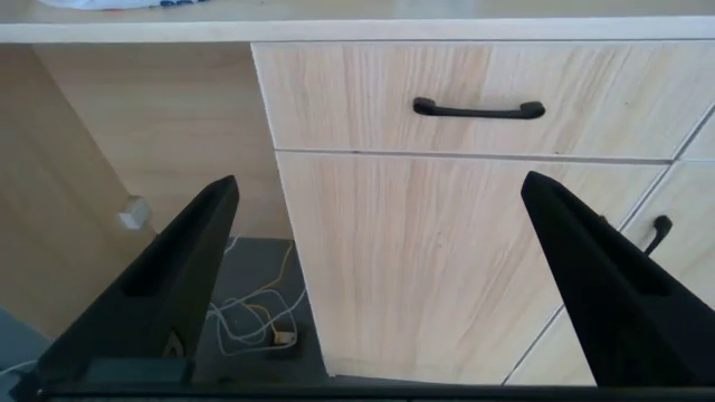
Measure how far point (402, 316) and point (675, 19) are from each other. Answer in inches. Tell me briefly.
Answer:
Estimated: 24 inches.
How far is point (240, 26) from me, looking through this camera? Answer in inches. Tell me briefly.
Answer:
13 inches from the camera.
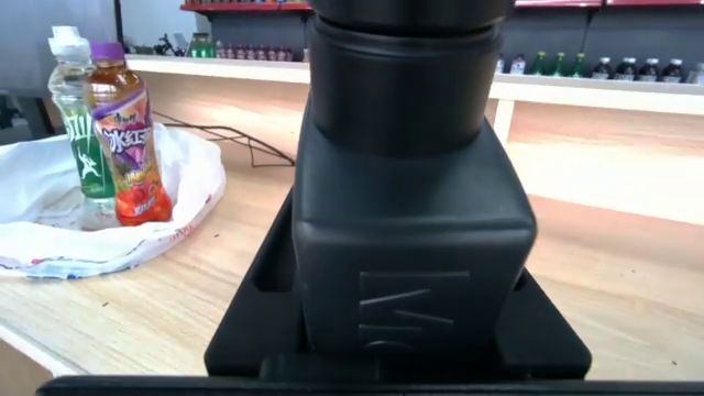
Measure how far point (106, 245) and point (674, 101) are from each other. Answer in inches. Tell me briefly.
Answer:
Estimated: 23 inches.
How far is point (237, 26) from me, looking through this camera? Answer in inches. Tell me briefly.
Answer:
86 inches from the camera.
